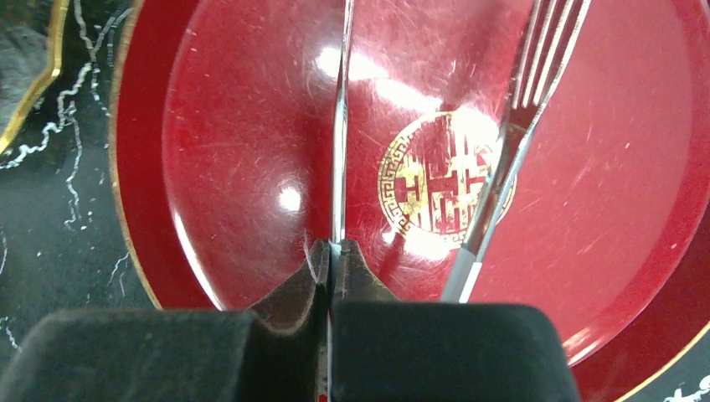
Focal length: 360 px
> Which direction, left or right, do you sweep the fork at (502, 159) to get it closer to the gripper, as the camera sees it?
left
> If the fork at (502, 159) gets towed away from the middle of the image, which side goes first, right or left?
right
